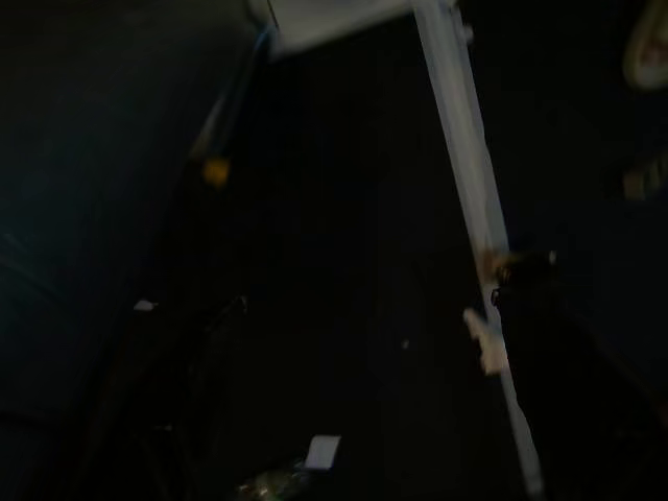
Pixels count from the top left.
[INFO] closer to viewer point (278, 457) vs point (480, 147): Point (480, 147)
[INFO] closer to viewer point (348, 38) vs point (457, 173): Point (348, 38)
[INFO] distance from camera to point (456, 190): 0.60 metres
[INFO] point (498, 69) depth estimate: 0.54 metres
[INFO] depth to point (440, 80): 0.54 metres
